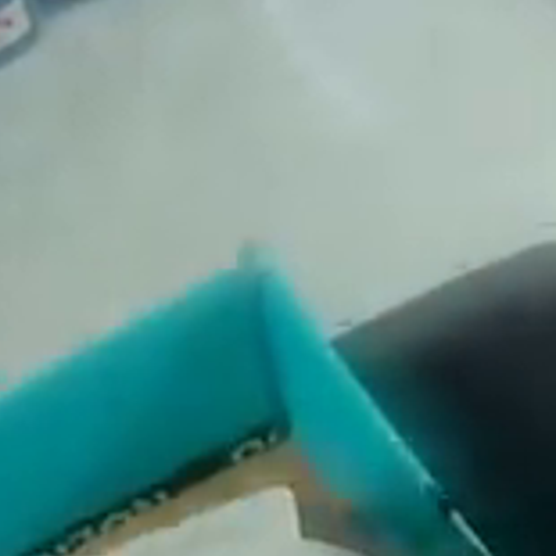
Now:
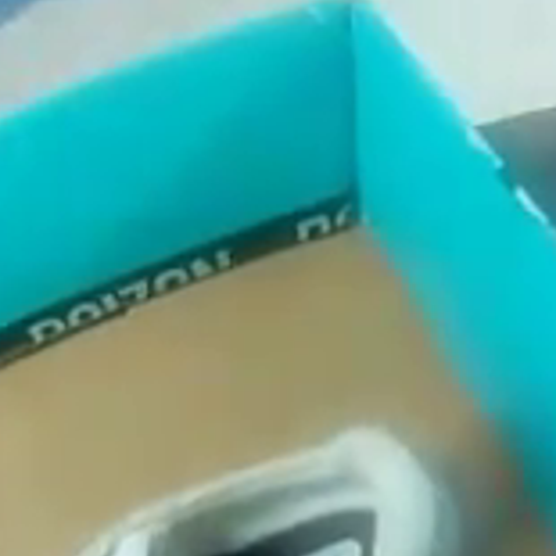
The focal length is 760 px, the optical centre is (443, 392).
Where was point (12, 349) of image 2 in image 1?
out of view
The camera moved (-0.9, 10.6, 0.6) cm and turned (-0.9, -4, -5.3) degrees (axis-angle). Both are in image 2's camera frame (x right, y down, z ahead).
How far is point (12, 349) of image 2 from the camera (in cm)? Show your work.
In image 1: out of view, so can't triangulate
Depth by eye ≈ 35.6 cm
